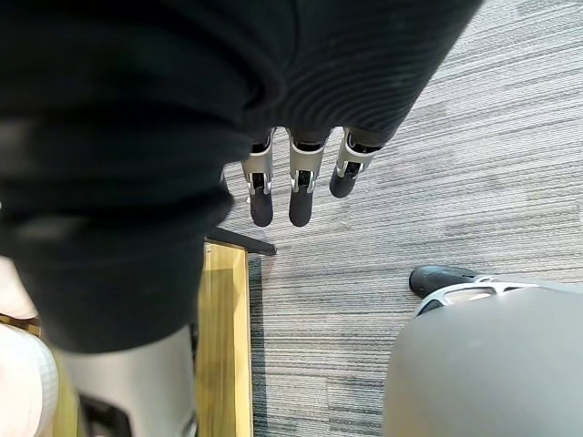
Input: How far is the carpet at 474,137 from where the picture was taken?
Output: I'd estimate 50.0 cm.
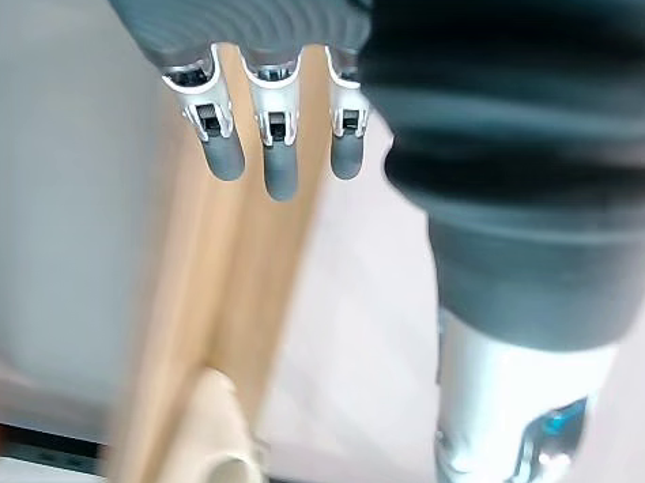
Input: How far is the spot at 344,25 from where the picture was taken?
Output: I'd estimate 6.3 cm.
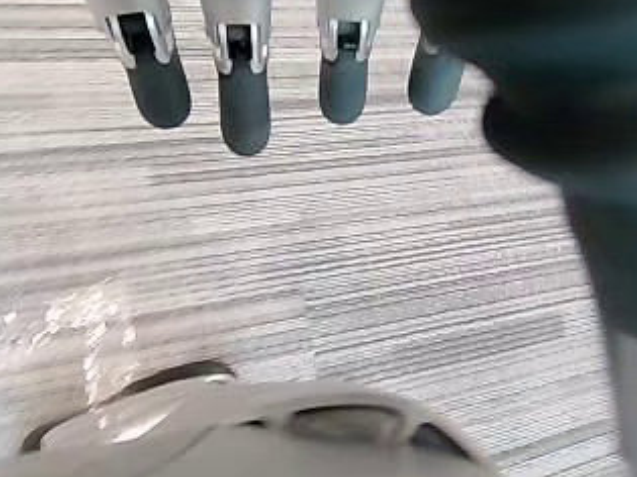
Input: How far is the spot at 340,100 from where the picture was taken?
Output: I'd estimate 16.0 cm.
